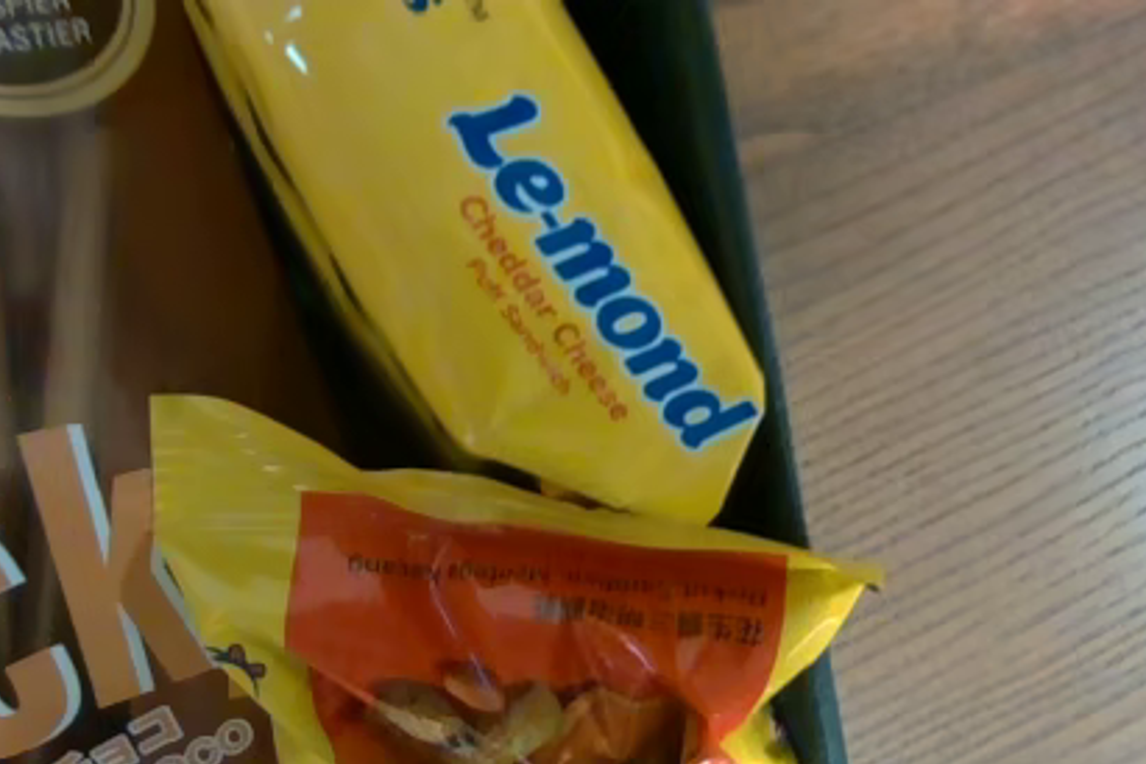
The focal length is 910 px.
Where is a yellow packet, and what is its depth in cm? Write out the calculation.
Pixel: (467, 179)
Opposite edges: (347, 320), (646, 152)
Span in pixels = sqrt((646 - 347)**2 + (320 - 152)**2) = 343 px
Physical span ~ 4.2 cm
Distance from the camera = focal length * physical span / span in pixels = 910 * 4.2 / 343 = 11.1 cm
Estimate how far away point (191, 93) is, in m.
0.130
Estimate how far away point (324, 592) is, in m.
0.102
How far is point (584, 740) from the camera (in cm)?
9.7
